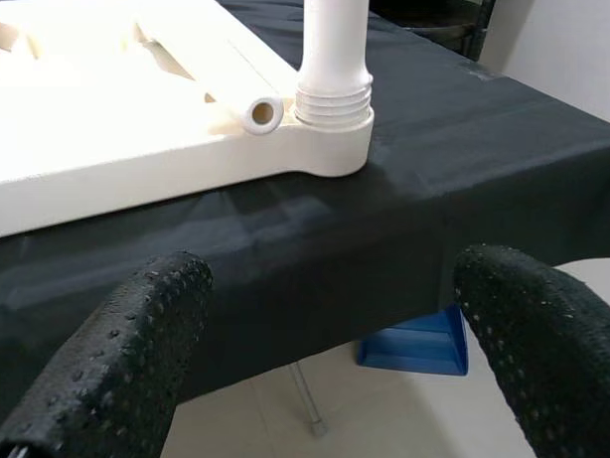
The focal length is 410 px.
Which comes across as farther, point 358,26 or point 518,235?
point 518,235

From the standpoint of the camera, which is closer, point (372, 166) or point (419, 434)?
point (372, 166)

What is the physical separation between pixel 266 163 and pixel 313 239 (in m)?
0.068

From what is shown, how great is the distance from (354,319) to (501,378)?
0.181m

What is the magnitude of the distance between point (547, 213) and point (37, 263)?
1.075ft

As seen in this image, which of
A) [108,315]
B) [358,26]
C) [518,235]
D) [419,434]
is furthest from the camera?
[419,434]

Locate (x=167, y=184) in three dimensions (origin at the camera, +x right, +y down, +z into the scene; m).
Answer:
(-0.087, -0.028, 0.250)

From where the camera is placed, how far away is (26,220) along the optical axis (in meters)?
0.228

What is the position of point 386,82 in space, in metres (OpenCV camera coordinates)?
(0.084, -0.151, 0.407)

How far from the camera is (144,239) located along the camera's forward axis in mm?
228

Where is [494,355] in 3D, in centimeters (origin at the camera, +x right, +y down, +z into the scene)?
(4.0, 2.7, 8.5)

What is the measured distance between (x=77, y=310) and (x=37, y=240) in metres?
0.057

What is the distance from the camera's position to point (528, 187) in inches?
10.49

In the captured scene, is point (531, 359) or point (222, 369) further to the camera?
point (222, 369)

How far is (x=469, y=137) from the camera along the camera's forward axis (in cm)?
31.3

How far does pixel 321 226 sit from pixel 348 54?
106 millimetres

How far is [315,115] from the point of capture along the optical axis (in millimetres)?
255

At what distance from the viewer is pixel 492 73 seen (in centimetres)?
44.1

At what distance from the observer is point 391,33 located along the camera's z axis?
553mm

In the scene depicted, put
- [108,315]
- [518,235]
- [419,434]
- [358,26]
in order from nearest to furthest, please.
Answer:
1. [108,315]
2. [358,26]
3. [518,235]
4. [419,434]

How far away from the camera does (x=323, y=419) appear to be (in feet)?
2.736

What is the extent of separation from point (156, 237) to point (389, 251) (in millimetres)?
139

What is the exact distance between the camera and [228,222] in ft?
0.787
